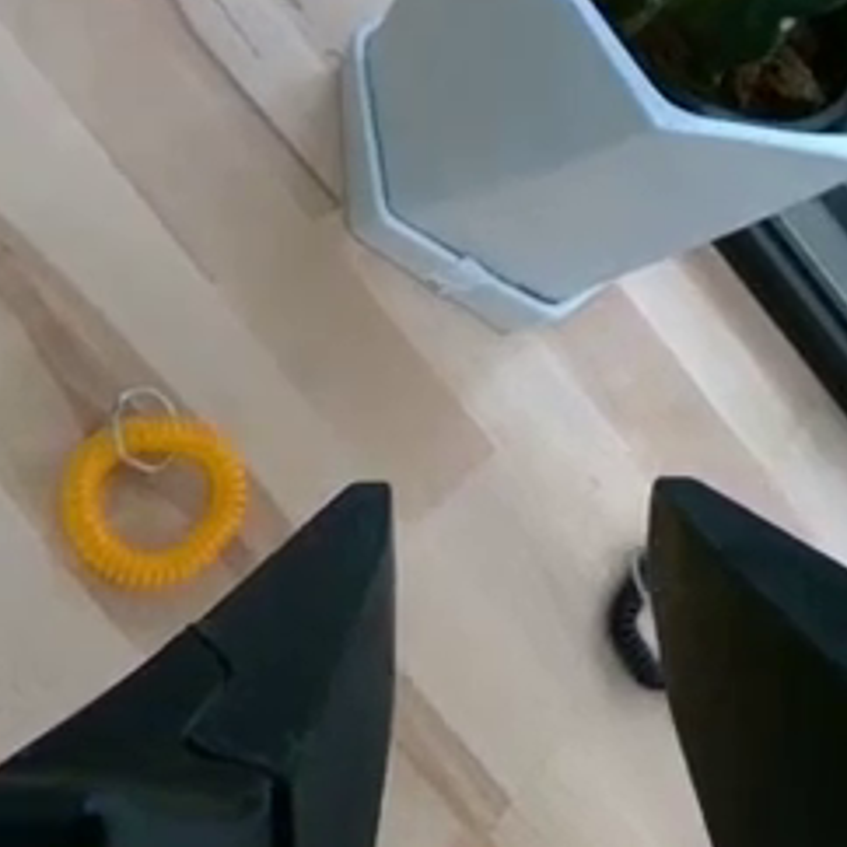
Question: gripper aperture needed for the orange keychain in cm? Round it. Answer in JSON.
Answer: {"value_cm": 5}

